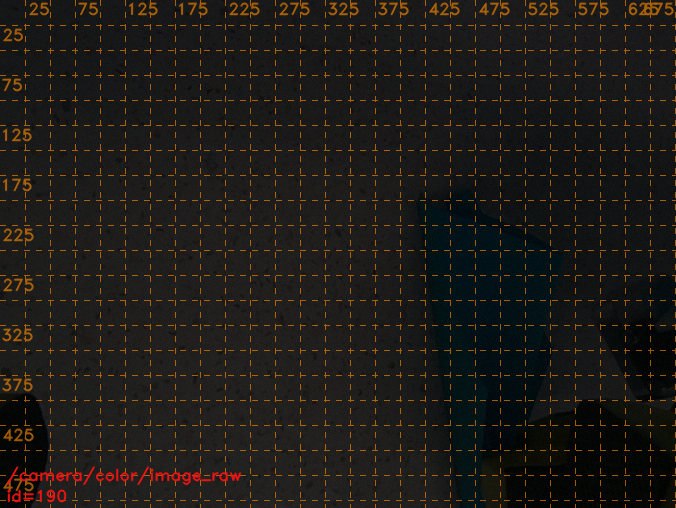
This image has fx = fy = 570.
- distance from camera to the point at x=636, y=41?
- 0.427 m
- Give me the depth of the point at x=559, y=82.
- 0.377 m
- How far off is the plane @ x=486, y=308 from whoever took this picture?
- 0.312 m
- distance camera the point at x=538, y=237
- 0.360 m
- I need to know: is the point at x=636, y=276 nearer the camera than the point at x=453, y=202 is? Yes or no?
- No
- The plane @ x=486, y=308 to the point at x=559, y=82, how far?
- 0.171 m
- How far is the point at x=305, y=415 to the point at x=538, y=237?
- 0.188 m
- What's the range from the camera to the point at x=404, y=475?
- 0.299 m
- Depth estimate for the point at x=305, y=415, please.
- 0.270 m
